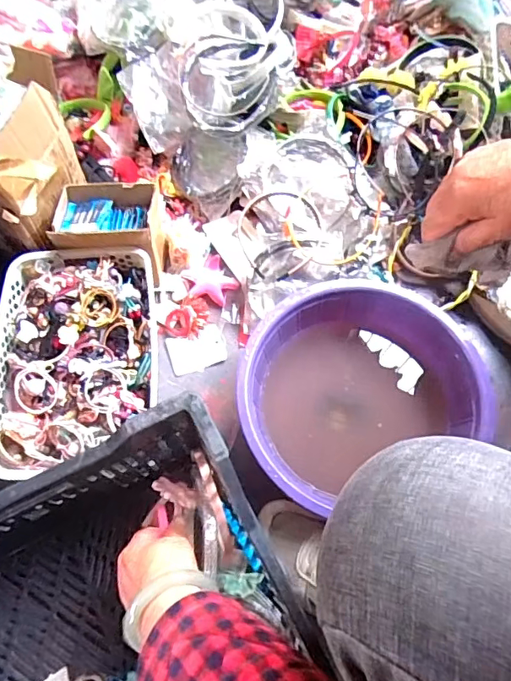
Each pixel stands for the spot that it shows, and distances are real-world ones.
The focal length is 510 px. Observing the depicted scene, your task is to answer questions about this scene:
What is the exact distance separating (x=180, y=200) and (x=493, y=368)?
53.8 cm

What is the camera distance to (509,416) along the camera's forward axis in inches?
28.22

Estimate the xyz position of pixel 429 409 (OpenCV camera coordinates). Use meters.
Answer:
(0.218, 0.085, 0.654)

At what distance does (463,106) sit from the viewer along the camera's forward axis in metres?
0.803

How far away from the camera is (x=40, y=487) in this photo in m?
0.449

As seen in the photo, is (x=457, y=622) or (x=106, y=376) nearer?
(x=457, y=622)

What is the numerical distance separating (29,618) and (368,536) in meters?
0.539

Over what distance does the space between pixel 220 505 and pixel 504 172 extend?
39.3 centimetres

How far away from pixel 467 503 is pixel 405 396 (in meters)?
0.469

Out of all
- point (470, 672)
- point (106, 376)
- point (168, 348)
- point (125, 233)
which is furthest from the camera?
point (168, 348)

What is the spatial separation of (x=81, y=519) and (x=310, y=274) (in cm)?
44.9

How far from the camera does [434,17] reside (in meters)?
0.884

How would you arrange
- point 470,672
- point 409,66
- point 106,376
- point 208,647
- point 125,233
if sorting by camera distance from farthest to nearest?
point 409,66, point 125,233, point 106,376, point 208,647, point 470,672

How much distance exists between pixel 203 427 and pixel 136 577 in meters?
0.135

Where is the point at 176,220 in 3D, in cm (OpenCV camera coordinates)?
(-12.5, -18.9, 79.0)

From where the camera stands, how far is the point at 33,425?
0.596 metres

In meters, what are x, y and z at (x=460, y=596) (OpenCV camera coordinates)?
(0.078, 0.097, 0.201)

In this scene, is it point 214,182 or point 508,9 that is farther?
point 508,9

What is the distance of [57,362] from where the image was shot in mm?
610

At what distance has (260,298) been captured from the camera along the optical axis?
2.408ft

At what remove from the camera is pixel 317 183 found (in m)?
0.772

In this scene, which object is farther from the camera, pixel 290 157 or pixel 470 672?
pixel 290 157

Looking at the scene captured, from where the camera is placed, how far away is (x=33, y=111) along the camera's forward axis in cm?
59.1
